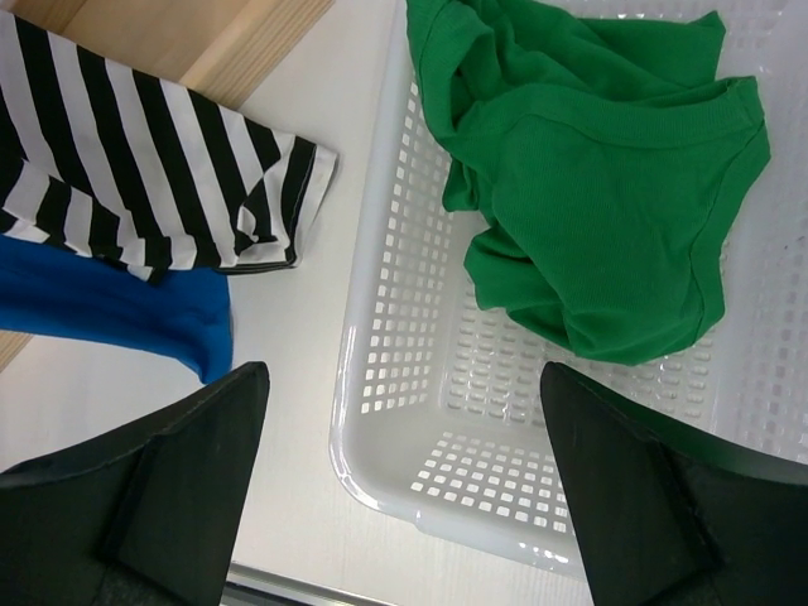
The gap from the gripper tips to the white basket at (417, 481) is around 17.1cm.
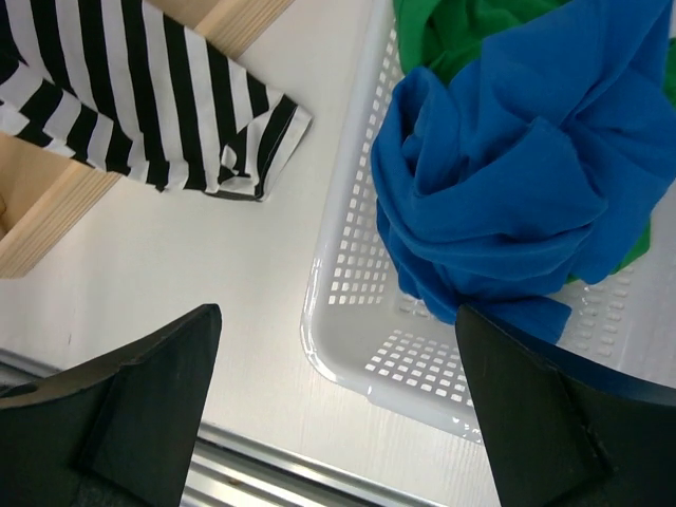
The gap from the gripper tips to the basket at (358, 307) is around 19.2cm.
